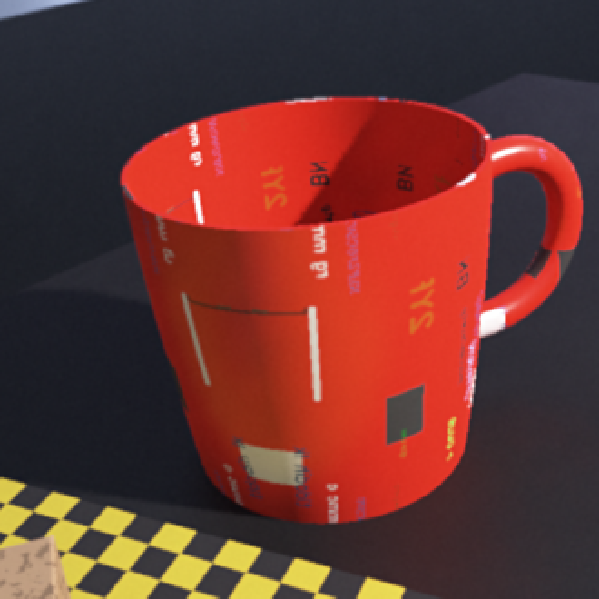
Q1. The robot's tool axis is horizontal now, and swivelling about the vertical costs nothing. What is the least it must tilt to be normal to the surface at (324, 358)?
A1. about 5°

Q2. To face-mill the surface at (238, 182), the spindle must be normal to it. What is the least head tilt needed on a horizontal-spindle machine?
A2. about 4°

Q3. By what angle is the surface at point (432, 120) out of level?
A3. about 88°

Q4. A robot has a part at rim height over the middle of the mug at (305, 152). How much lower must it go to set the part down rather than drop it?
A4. about 0.08 m

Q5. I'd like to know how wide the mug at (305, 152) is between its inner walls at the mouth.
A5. about 0.09 m

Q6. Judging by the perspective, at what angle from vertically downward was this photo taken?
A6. about 61°

